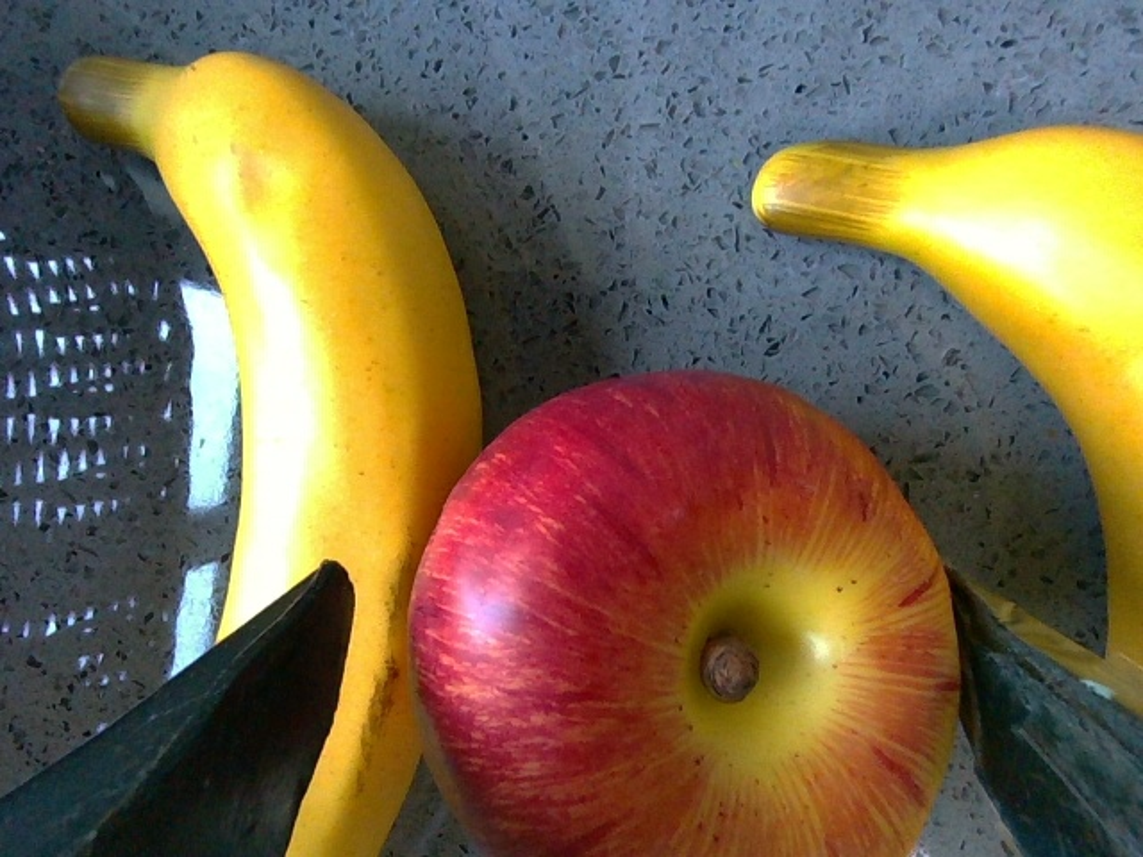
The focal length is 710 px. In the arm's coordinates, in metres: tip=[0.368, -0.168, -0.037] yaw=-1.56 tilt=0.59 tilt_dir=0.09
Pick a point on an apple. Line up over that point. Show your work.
Apple: at (590, 538)
Spot straight below the gripper: (633, 588)
Gap right in the picture ≈ -0.006 m
Gap up in the picture ≈ 0.008 m
Picture right, in the arm's axes = (cos(yaw), sin(yaw)) = (cos(-1.56), sin(-1.56)) = (0.011, -1.000)
Picture up, in the arm's axes = (-sin(yaw), cos(yaw)) = (1.000, 0.011)
Move = gap right × picture right + gap up × picture up = -0.006 × (0.011, -1.000) + 0.008 × (1.000, 0.011) = (0.008, 0.006) m
New position = tip + move = (0.368, -0.168) + (0.008, 0.006) = (0.376, -0.162) m
Length of the move = √(0.008² + 0.006²) = 0.010 m
Lined up already (within 0.02 m)? 0.010 < 0.02, so yes
